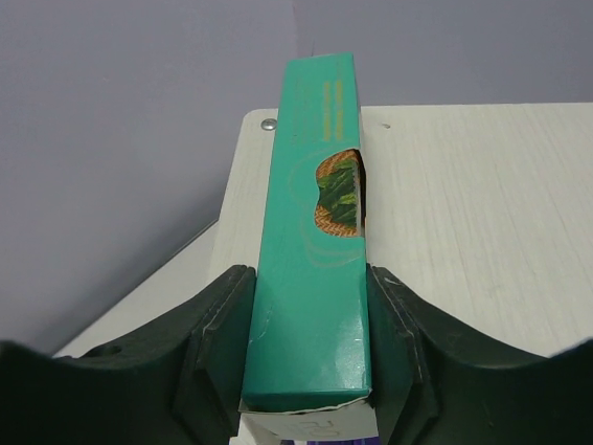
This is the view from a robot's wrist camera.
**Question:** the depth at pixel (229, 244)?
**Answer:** Its depth is about 8.3 inches.

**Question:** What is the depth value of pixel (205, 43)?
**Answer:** It's roughly 20.9 inches from the lens.

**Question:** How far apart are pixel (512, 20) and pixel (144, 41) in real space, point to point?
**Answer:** Best guess: 16.2 inches.

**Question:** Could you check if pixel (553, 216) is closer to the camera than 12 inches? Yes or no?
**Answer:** Yes

